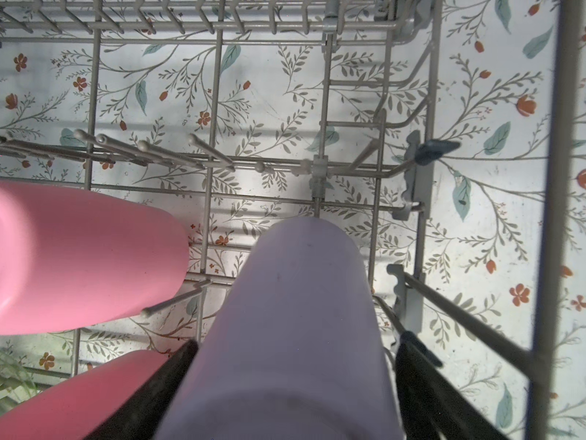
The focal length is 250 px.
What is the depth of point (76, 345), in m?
0.239
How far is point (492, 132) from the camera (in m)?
0.213
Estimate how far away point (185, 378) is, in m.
0.072
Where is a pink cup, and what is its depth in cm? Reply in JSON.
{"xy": [70, 257], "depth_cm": 10.9}
